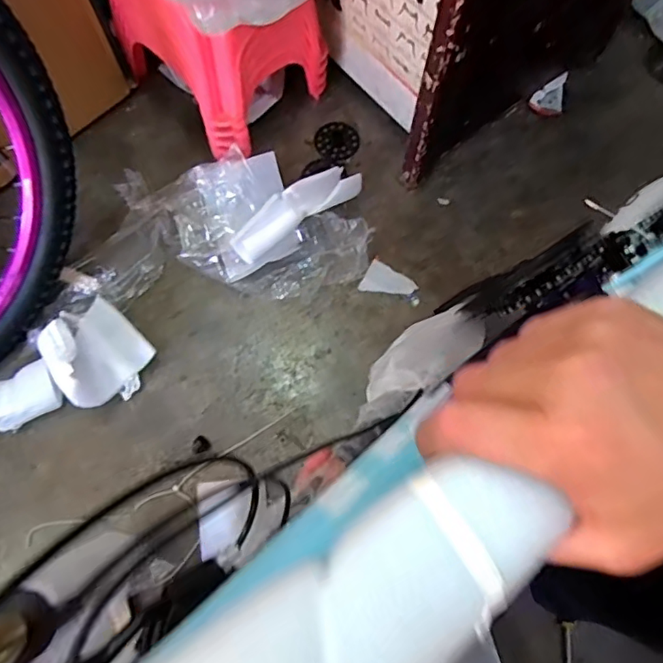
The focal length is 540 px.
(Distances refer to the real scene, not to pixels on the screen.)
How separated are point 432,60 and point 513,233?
33.1cm

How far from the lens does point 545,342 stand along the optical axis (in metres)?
0.23

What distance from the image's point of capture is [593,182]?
2.963 ft

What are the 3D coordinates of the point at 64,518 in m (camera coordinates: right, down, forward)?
(-0.354, 0.247, 0.716)

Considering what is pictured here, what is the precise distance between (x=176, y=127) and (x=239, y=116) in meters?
0.16

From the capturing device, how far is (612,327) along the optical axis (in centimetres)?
21.5

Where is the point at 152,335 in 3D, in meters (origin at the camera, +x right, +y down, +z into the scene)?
(-0.266, 0.007, 0.806)

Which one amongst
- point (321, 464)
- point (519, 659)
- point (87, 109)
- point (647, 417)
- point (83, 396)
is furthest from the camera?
point (87, 109)

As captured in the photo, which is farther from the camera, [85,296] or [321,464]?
[85,296]

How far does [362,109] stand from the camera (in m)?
0.94

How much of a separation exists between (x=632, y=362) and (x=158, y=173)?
844 mm

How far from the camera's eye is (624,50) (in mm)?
972

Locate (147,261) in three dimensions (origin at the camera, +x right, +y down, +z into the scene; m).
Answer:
(-0.275, -0.104, 0.810)

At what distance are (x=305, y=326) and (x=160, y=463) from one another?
28.0cm

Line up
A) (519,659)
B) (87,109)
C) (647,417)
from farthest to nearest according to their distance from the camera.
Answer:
(87,109) → (519,659) → (647,417)

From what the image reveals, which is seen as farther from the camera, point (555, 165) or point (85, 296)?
point (555, 165)

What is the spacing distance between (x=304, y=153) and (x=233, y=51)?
22.4 cm

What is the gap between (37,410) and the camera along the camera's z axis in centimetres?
73.8

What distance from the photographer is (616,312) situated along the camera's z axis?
0.730 feet

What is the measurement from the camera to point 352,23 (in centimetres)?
83.4

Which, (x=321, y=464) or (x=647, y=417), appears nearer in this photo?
(x=647, y=417)

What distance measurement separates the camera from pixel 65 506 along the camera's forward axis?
71.9cm

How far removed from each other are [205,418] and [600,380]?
2.097 ft
